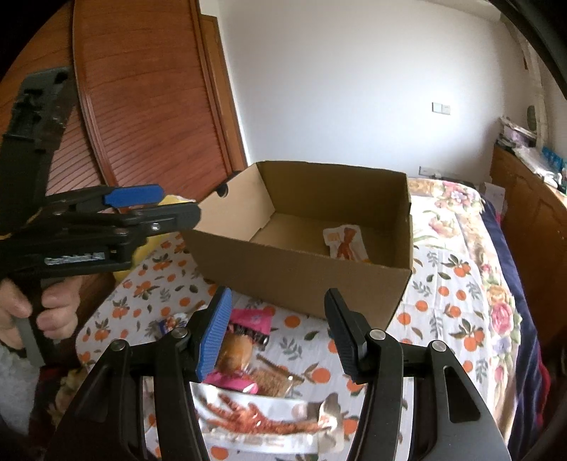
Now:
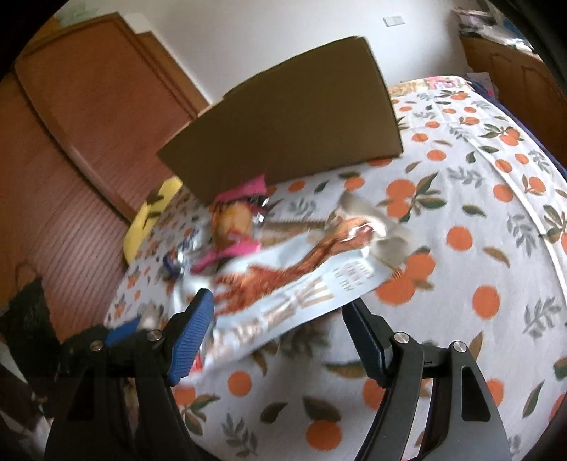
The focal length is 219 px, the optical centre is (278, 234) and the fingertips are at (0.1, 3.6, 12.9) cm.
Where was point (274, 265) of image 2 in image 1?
[264, 413]
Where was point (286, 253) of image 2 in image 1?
[274, 408]
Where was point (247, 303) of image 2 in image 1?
[240, 431]
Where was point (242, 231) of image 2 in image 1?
[245, 367]
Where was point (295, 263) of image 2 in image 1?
[276, 420]
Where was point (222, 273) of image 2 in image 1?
[229, 397]
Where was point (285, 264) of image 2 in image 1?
[270, 416]
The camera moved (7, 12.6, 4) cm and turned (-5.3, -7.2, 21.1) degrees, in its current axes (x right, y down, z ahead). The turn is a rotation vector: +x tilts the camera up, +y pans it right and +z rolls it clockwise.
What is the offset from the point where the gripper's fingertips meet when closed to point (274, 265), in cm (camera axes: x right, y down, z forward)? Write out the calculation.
Same point in image 1: (264, 413)
Lens distortion: too large to triangulate
Estimated depth ≈ 13.4 cm
Right of the camera = (x − centre x) × depth ÷ focal length = (274 − 278) × 13.4 ÷ 219 = -0.2 cm
Down from the camera = (y − centre y) × depth ÷ focal length = (265 − 234) × 13.4 ÷ 219 = 1.9 cm
Offset = (right, down, depth) − fingertips = (-0.2, 1.9, 13.4) − (0.1, 3.6, 12.9) = (-0.3, -1.7, 0.5) cm
Would the fingertips close on that exact spot? maybe
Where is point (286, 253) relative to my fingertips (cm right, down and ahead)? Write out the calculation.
Same point in image 1: (274, 408)
Lens distortion: too large to triangulate
Estimated depth ≈ 13.6 cm
Right of the camera = (x − centre x) × depth ÷ focal length = (286 − 278) × 13.6 ÷ 219 = 0.5 cm
Down from the camera = (y − centre y) × depth ÷ focal length = (253 − 234) × 13.6 ÷ 219 = 1.2 cm
Offset = (right, down, depth) − fingertips = (0.5, 1.2, 13.6) − (0.1, 3.6, 12.9) = (0.4, -2.4, 0.7) cm
Would the fingertips close on that exact spot? no
